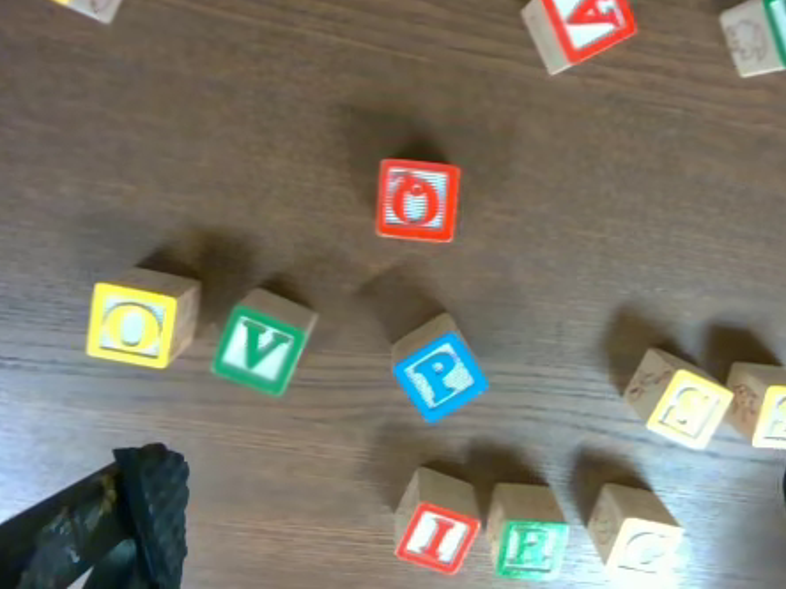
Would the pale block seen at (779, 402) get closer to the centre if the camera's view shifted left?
No
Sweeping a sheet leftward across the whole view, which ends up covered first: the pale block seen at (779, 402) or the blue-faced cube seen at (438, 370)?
The pale block
